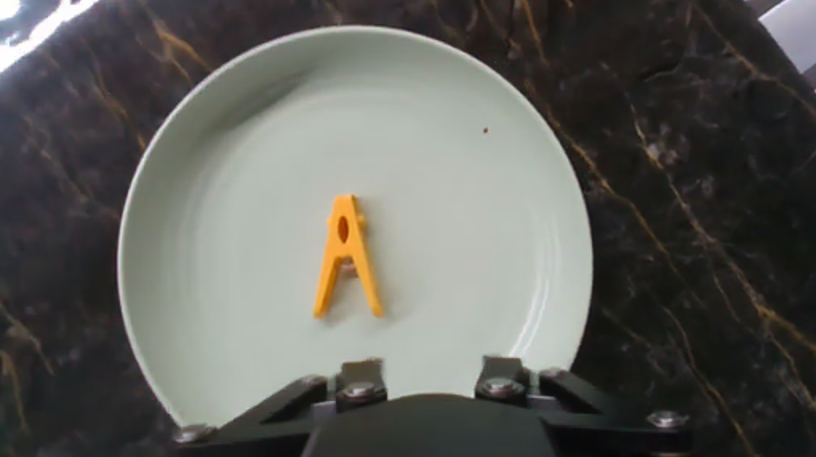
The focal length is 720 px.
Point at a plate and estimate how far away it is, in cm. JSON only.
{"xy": [362, 112], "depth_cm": 32.6}
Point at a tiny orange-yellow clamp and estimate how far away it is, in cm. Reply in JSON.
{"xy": [344, 248], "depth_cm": 31.5}
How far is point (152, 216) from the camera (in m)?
0.315
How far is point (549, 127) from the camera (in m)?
0.295
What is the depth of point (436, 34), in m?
0.329
